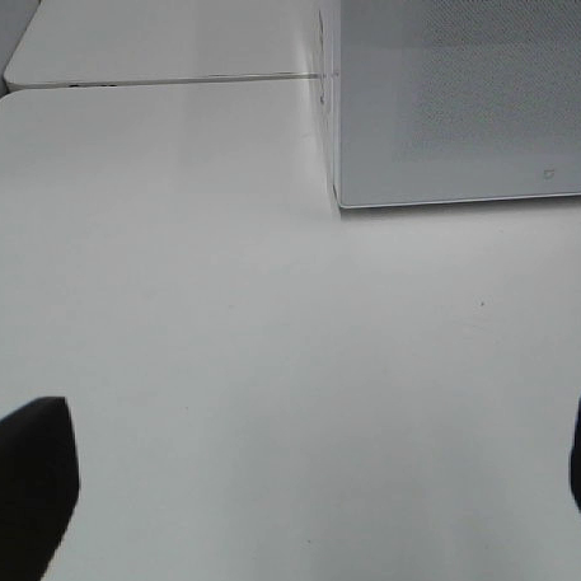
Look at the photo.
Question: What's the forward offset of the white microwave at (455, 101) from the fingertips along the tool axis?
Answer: ~14.4 inches

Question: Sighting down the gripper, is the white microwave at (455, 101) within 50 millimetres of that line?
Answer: no

